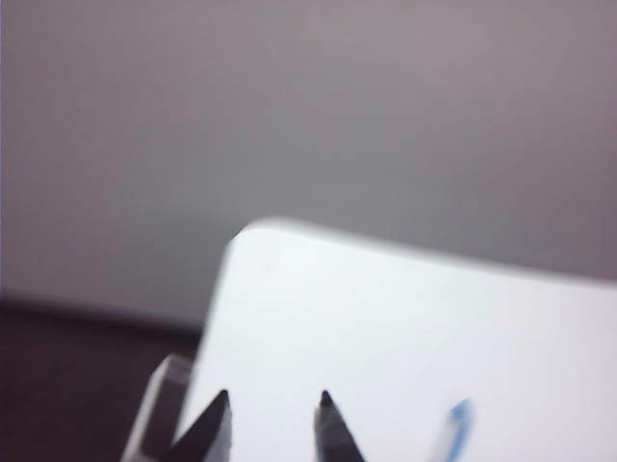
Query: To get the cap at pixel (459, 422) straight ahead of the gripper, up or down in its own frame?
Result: To aim directly at the cap at pixel (459, 422), the end effector must shift, in its own frame, down.
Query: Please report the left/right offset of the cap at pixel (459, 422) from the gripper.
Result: For the fingers to line up with the cap at pixel (459, 422), the hand should shift 112 mm to the right.
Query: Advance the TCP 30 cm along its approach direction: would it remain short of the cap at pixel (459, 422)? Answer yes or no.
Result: no
